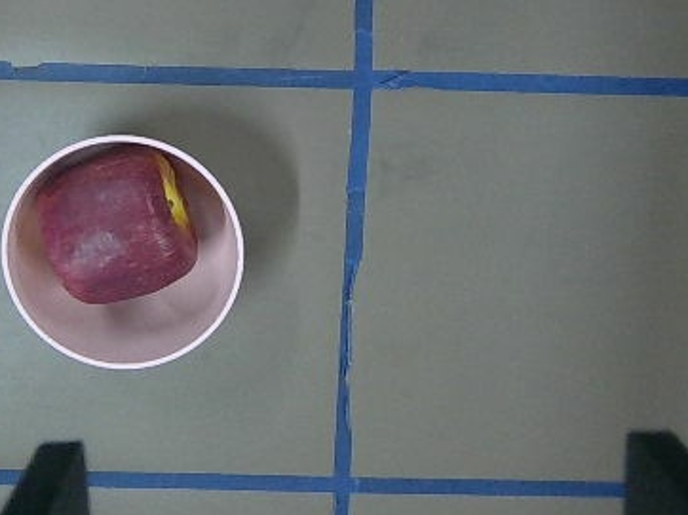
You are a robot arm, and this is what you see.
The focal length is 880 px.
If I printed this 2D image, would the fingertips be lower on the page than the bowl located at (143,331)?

yes

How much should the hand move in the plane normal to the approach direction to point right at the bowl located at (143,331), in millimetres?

left 90 mm and down 77 mm

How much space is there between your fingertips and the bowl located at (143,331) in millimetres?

325 mm

